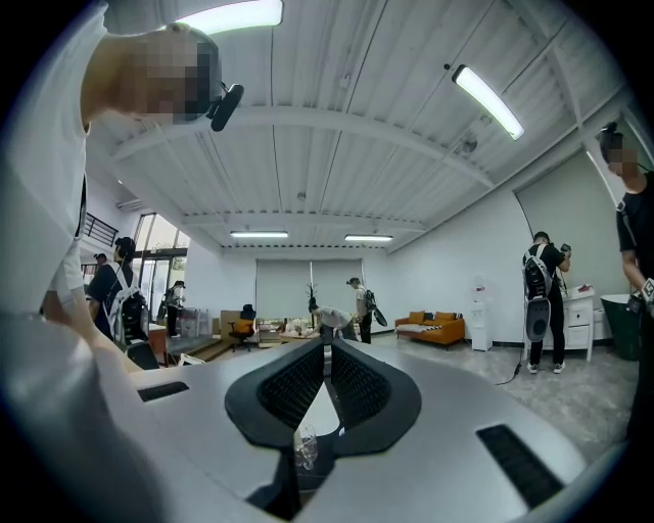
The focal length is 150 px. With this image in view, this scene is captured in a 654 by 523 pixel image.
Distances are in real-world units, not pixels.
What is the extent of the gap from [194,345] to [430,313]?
5635 millimetres

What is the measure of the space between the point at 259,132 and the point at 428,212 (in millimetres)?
3528

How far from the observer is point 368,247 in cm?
523.1

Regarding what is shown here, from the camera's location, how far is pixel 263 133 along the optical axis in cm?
130.4

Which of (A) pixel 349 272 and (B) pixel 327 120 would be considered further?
(A) pixel 349 272

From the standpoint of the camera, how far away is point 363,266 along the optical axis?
5.084 metres

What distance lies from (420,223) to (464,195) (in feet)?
4.152

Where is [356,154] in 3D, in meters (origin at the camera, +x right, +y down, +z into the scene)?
(0.347, -1.348, 1.693)

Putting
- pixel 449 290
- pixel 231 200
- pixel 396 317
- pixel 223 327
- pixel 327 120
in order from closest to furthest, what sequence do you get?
pixel 327 120, pixel 231 200, pixel 449 290, pixel 223 327, pixel 396 317

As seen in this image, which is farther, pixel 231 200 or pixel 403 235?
pixel 403 235

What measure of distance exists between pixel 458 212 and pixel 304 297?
15.144ft

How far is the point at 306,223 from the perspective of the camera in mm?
2982

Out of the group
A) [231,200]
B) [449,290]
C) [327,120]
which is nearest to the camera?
[327,120]

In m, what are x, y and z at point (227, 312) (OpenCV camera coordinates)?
(-2.868, 1.418, 3.820)

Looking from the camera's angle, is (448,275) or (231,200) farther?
(448,275)

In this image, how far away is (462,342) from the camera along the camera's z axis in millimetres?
2353

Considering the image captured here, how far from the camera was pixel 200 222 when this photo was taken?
2.521 m

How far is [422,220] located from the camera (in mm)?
3397

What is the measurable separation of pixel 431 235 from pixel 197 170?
4808 mm

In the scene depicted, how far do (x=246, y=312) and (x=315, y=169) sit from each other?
395.3cm

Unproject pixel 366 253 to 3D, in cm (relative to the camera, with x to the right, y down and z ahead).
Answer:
(129.8, -28.5, 519.0)

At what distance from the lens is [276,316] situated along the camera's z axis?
14.407 feet

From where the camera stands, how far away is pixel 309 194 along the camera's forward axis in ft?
7.965
